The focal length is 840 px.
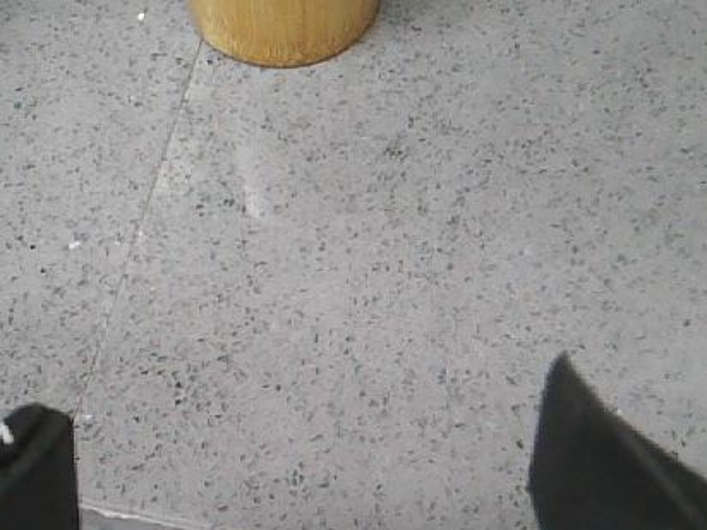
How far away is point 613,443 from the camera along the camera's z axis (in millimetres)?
98

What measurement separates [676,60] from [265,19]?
0.16 metres

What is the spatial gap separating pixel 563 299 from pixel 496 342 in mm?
28

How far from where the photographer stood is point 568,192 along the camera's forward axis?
30.6 cm

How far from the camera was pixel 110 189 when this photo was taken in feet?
0.98

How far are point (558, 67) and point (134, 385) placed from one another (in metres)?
0.20

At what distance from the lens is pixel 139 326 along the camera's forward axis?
0.906ft

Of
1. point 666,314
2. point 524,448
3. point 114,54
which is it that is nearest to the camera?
point 524,448

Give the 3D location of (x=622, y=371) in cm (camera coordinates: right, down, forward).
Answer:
(8.4, 3.3, 27.6)

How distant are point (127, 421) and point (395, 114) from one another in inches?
5.84

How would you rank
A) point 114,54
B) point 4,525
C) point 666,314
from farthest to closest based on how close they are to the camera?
point 114,54 → point 666,314 → point 4,525

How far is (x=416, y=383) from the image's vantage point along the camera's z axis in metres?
0.27

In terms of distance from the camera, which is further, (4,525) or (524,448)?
(524,448)

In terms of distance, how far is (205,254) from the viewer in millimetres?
289

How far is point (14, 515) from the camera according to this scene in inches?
3.65

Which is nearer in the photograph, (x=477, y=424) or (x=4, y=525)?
(x=4, y=525)

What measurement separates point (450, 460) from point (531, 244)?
8.1 cm

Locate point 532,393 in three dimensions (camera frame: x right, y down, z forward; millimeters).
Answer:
(55, 40, 272)

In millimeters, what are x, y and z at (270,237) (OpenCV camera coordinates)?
(-29, -10, 293)

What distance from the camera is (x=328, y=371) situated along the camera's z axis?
27.2 centimetres

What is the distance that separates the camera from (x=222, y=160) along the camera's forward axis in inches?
12.10

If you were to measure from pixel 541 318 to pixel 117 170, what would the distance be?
157 millimetres

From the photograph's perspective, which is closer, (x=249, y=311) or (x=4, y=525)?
(x=4, y=525)
